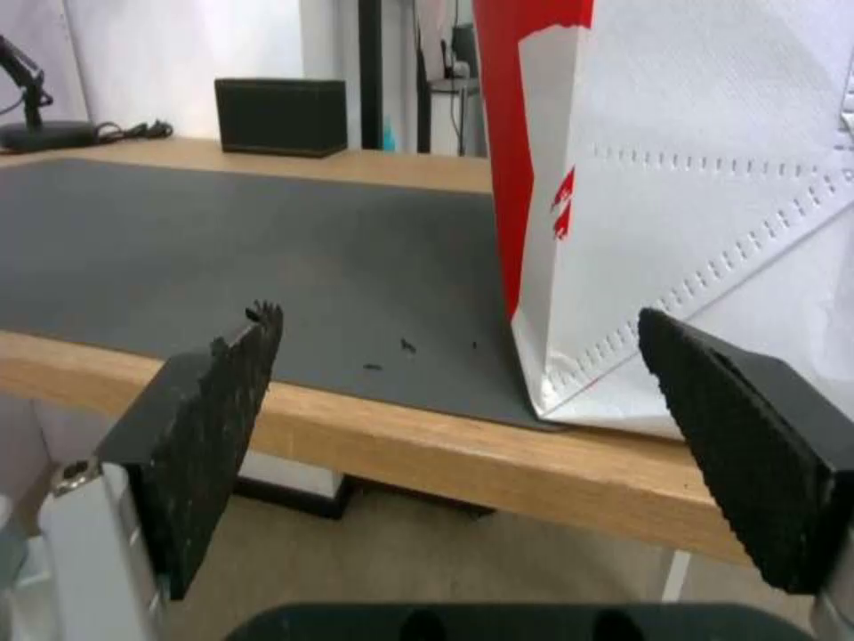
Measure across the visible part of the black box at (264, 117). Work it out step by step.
True size ≈ 22.6 cm
Edge pixels: (218, 116), (345, 119)
Apparent size = √((345 - 218)² + (119 - 116)²) = 127 px
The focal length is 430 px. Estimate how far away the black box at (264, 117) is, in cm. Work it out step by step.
Distance = focal length · true size / apparent size = 430 · 22.6 / 127 = 76.5 cm
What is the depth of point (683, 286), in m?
0.19
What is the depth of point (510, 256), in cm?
24.3
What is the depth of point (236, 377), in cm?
10.0
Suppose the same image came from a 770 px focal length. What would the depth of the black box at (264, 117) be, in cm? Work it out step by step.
Distance = focal length · true size / apparent size = 770 · 22.6 / 127 = 137.0 cm
